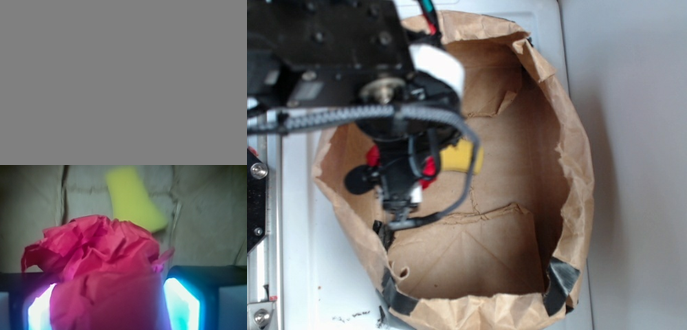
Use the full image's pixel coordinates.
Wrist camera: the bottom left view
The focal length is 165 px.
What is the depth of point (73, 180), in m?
0.151
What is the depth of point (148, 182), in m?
0.146
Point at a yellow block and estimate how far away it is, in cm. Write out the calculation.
Location: (131, 200)
Opposite edges: (113, 214), (147, 192)
Apparent size = √((147 - 113)² + (214 - 192)²) = 40 px
Physical size ≈ 3.0 cm
Depth = focal length × physical size / apparent size = 165 × 3.0 / 40 = 12.4 cm
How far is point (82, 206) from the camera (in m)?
0.150
